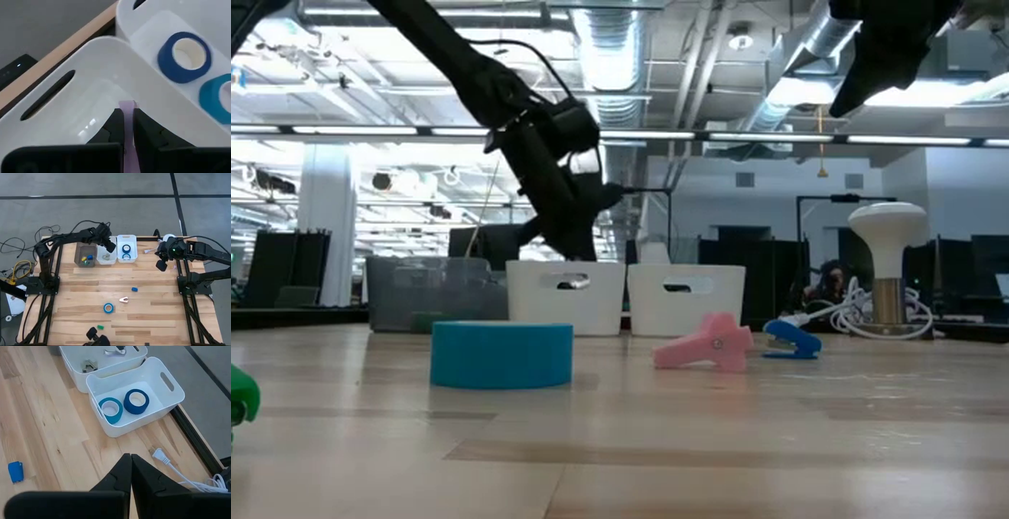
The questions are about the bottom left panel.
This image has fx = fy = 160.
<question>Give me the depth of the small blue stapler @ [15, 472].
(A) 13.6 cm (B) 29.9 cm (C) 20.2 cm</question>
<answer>B</answer>
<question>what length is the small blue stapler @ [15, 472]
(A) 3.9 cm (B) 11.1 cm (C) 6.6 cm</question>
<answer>A</answer>
